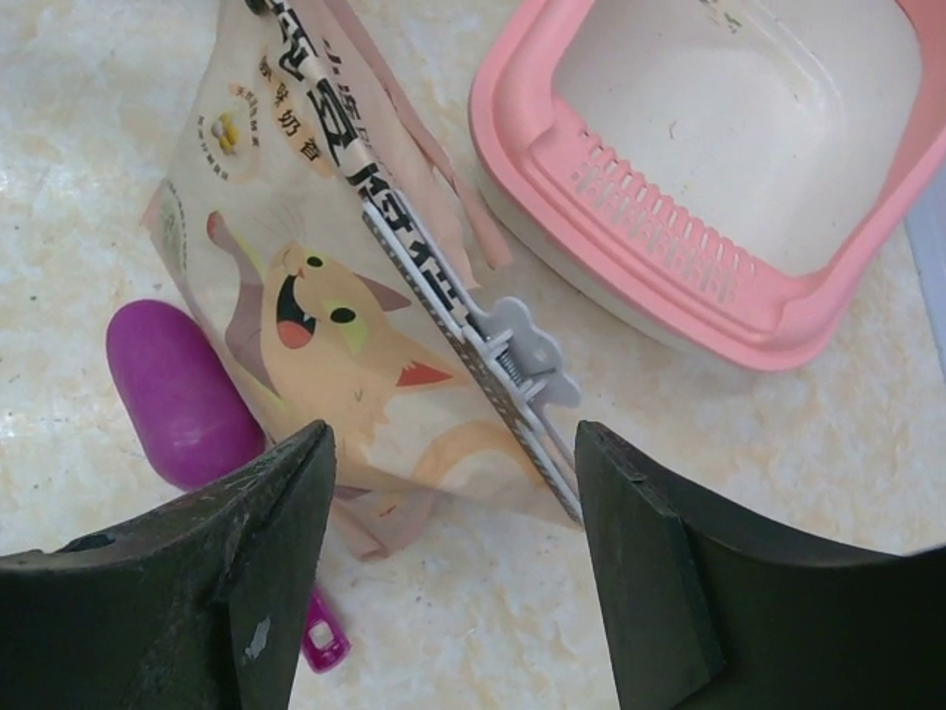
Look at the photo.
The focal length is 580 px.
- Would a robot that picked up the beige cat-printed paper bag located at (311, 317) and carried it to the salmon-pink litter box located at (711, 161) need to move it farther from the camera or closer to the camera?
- Farther
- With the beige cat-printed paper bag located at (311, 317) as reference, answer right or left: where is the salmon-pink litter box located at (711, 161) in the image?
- Right
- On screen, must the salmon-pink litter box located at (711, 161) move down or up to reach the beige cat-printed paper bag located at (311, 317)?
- Down
